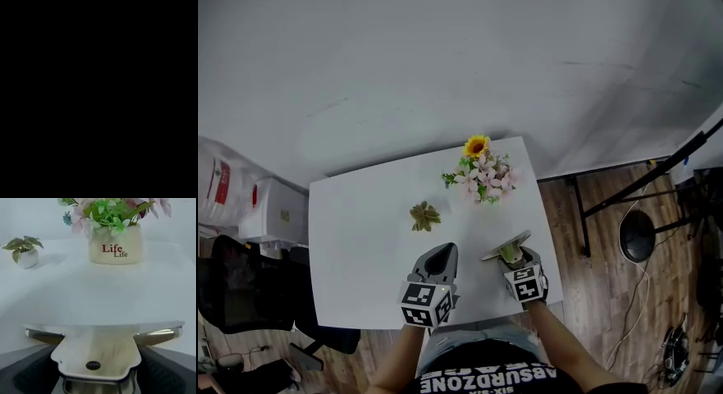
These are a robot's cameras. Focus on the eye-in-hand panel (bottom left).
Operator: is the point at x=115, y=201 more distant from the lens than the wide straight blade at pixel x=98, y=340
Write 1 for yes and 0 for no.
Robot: 1
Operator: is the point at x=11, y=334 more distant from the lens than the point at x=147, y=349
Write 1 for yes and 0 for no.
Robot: 1
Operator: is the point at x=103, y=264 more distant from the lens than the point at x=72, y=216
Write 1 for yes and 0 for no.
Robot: 1
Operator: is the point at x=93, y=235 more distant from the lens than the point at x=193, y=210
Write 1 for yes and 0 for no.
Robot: 0
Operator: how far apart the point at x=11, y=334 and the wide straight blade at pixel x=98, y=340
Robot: 4.7 inches
